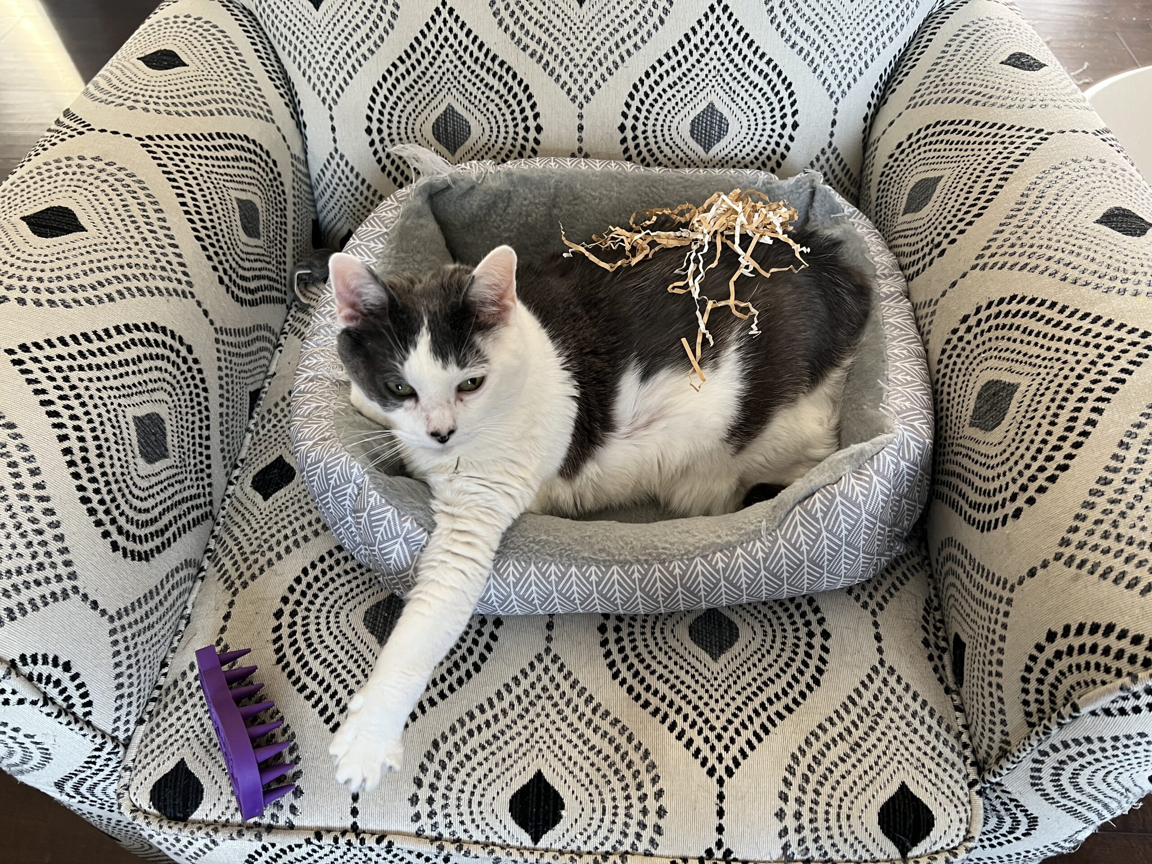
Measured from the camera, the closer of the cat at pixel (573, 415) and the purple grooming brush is the purple grooming brush.
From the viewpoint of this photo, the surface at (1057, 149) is 70.5 cm away.
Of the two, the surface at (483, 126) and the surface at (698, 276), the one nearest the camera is the surface at (698, 276).
